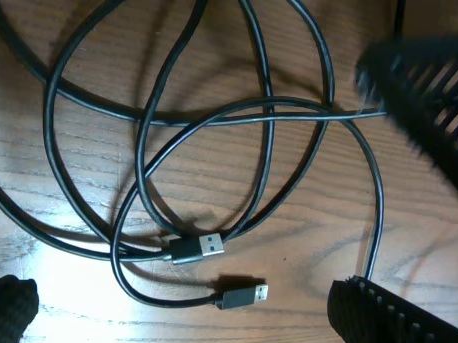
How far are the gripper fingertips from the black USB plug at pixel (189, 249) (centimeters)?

Measured from the fingertips, the black USB plug at pixel (189, 249) is 8.9 centimeters away.

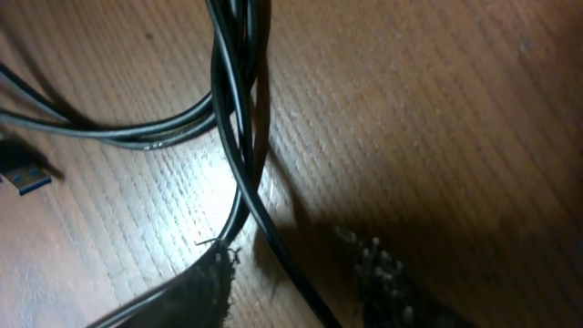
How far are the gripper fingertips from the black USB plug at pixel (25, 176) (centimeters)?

Measured from the fingertips, the black USB plug at pixel (25, 176) is 11.9 centimeters away.

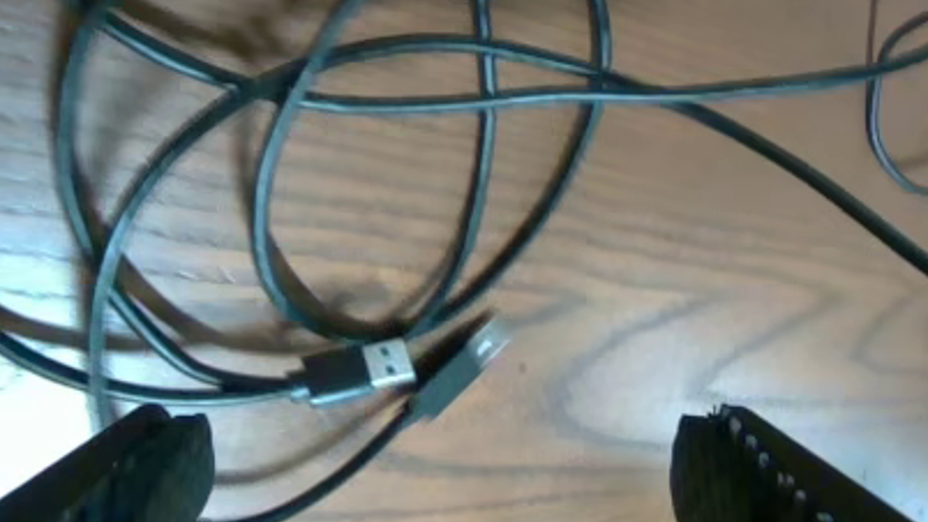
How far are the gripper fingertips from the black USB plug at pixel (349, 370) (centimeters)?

Measured from the fingertips, the black USB plug at pixel (349, 370) is 12.9 centimeters away.

